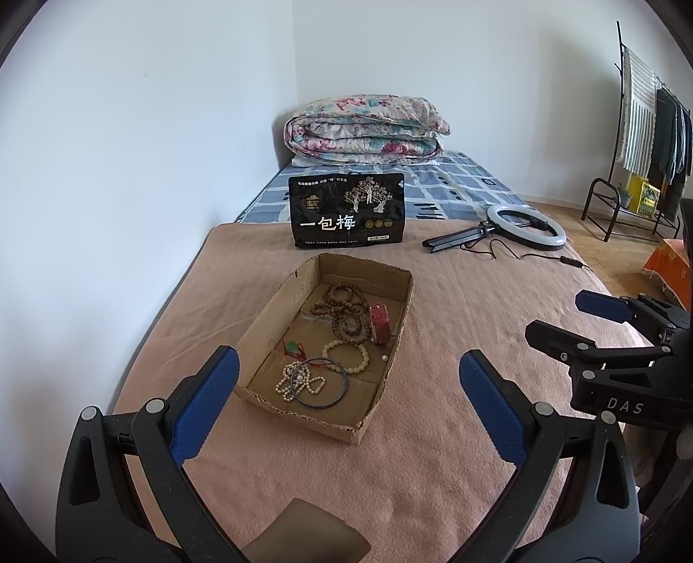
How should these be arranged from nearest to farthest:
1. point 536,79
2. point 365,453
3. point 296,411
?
point 365,453, point 296,411, point 536,79

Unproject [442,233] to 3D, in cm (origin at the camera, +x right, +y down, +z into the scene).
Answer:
(22.5, -11.2, 60.0)

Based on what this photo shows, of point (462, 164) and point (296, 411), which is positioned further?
point (462, 164)

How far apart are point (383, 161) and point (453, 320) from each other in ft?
3.112

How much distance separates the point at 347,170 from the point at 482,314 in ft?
2.884

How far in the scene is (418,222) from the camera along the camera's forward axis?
2.120 feet

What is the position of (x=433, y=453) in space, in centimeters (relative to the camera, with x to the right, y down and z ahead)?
(9.5, 19.0, 24.3)

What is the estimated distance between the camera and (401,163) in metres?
1.130

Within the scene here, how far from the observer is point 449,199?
817 mm

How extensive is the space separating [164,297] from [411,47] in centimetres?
170.2

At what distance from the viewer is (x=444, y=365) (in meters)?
0.333

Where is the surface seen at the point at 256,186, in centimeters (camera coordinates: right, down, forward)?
(-33.0, -34.6, 90.9)

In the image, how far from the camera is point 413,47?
1090 millimetres

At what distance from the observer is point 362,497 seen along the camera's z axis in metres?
0.212

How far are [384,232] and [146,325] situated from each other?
0.511 meters

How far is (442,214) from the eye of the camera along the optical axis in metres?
0.719

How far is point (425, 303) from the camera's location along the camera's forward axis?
0.431m

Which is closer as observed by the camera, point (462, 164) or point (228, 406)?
point (228, 406)

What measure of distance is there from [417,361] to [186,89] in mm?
713

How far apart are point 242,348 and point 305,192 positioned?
1.093 ft

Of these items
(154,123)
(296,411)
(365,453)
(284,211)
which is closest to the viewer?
(365,453)

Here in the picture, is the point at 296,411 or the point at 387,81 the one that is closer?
the point at 296,411

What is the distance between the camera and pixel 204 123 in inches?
20.62
